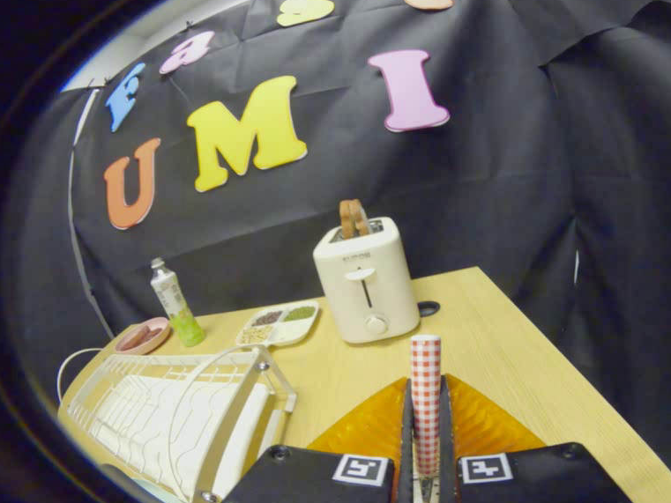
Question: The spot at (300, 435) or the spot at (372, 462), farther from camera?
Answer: the spot at (300, 435)

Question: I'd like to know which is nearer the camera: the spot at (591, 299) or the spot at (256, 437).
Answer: the spot at (256, 437)

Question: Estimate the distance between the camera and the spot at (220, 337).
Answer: about 556 millimeters

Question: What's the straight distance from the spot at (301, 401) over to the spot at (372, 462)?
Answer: about 287 millimeters

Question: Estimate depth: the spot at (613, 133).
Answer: about 327 millimeters

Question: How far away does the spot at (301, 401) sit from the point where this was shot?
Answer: about 305 millimeters

